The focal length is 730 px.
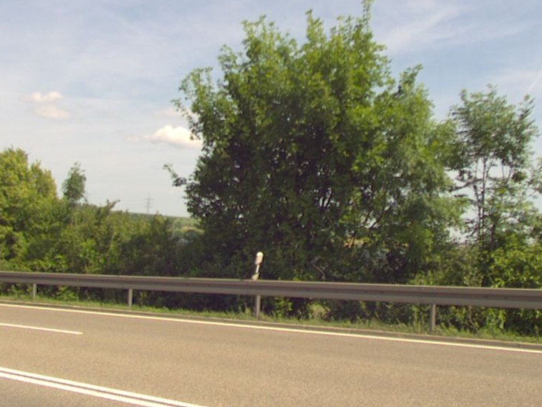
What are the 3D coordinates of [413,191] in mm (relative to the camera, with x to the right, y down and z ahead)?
(3354, -274, 17421)

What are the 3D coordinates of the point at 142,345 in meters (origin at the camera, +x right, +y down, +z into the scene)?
(-2.02, 2.17, 11.26)

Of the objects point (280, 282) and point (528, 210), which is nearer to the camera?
point (528, 210)

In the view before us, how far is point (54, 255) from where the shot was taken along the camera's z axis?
23.3m

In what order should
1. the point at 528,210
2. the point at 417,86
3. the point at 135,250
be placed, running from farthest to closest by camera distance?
the point at 135,250
the point at 417,86
the point at 528,210

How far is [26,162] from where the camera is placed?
30.9 meters

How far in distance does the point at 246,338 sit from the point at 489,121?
21.6ft

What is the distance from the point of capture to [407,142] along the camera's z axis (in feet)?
53.1

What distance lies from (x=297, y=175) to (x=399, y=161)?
2.80 metres

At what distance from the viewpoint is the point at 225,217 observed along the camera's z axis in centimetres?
2170

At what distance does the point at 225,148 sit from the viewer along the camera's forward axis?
18.8 metres

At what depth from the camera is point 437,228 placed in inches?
636

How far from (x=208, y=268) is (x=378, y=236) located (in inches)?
205

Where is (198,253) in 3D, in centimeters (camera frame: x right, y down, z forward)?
(-197, 130, 1939)

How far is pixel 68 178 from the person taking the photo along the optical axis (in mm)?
23709

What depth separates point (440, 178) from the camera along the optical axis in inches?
673

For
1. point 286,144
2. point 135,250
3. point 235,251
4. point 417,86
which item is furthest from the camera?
point 135,250

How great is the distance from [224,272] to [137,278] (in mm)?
2972

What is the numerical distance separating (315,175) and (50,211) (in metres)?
10.4

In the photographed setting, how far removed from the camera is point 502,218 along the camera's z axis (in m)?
14.9

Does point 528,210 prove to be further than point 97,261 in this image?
No

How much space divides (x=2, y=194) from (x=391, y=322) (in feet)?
63.7

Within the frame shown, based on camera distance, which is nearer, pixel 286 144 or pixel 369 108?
pixel 369 108
